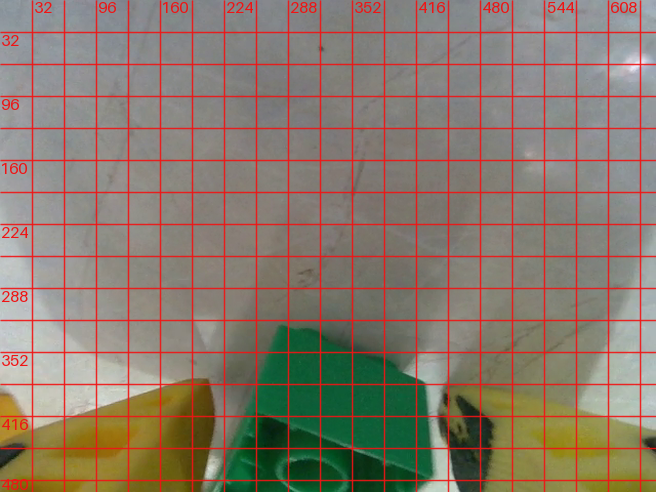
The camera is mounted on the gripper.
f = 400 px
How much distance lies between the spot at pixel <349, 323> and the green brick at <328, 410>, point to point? ~18 mm.
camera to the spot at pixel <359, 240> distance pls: ~70 mm.
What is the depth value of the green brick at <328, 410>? ~67 mm.
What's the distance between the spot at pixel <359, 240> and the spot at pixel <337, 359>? ~24 mm.
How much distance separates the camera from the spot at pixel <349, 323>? ~80 mm.
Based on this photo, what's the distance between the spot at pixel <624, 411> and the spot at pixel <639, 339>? ~19 mm.
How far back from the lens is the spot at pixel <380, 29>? ~53 mm.
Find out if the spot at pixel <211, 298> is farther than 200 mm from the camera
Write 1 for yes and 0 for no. 0
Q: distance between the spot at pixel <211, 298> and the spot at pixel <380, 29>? ~57 mm.
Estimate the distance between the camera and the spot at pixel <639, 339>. ~71 mm.
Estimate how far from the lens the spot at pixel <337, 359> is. ~76 mm.
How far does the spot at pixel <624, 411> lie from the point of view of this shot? ~81 mm.
